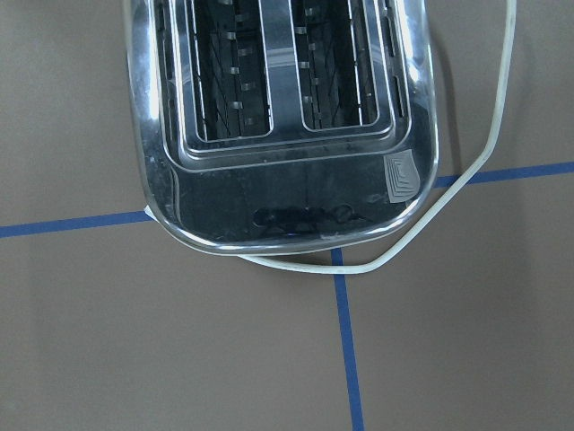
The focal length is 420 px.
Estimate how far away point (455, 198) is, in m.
0.387
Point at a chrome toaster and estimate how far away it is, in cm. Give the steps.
Position in the image: (277, 118)
Opposite edges: (135, 131), (436, 118)
Span in the image = √((436 − 135)² + (131 − 118)²) = 301 px
Physical span ≈ 15.1 cm
Depth = focal length × physical span ÷ span in the image = 420 × 15.1 ÷ 301 = 21.1 cm
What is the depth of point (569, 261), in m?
0.382
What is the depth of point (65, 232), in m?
0.383
